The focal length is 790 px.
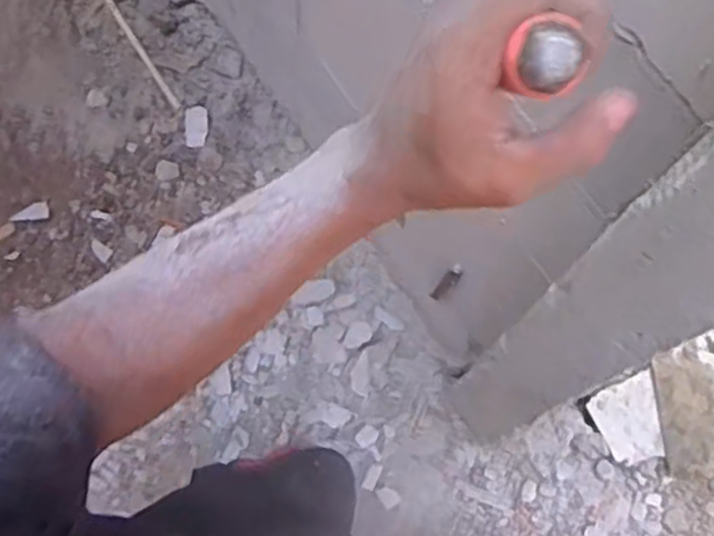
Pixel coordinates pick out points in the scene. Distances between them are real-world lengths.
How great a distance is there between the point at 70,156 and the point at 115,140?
9.6 centimetres

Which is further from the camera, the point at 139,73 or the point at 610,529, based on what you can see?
the point at 139,73

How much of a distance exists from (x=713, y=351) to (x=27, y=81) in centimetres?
149.8

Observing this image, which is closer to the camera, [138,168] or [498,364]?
[498,364]

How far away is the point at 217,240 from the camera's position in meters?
0.403

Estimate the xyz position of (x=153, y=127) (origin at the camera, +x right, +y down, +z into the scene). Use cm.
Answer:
(-42.5, -29.3, 165.6)

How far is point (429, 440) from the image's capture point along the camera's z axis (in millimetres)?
1469

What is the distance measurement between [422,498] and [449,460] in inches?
3.28

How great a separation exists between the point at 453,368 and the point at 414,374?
0.248ft

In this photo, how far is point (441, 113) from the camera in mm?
321

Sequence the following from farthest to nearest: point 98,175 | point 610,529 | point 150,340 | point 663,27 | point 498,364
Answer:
point 98,175, point 610,529, point 498,364, point 663,27, point 150,340

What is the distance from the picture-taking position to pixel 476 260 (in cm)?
149.4

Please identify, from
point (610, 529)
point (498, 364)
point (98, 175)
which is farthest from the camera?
point (98, 175)

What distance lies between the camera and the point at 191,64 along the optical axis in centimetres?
168.9

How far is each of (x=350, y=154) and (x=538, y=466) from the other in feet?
3.918

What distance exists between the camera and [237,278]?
39.5 cm

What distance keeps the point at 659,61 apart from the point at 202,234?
14.06 inches

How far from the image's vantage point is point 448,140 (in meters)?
0.327

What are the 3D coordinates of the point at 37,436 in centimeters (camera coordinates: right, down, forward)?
(-13.7, 7.2, 34.0)

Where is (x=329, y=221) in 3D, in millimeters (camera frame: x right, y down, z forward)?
(-13, -22, 381)

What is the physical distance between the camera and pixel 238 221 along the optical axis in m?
0.399

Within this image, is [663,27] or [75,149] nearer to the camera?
[663,27]

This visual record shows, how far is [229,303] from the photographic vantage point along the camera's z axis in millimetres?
400
